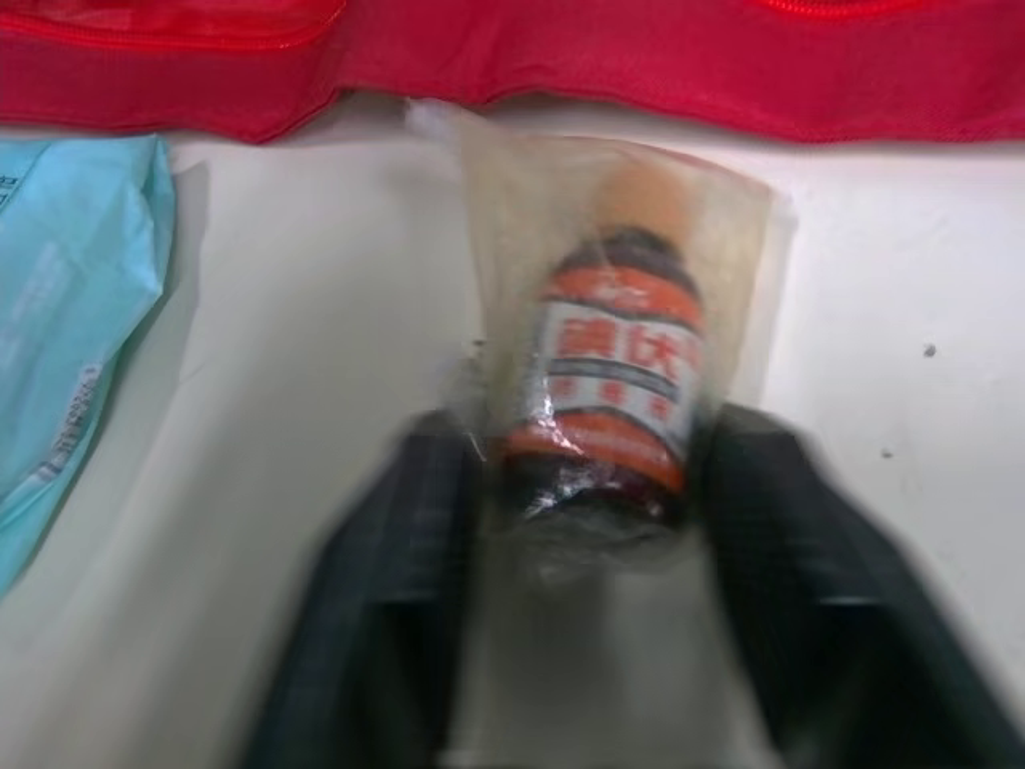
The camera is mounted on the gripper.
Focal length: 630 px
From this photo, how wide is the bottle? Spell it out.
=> One inch
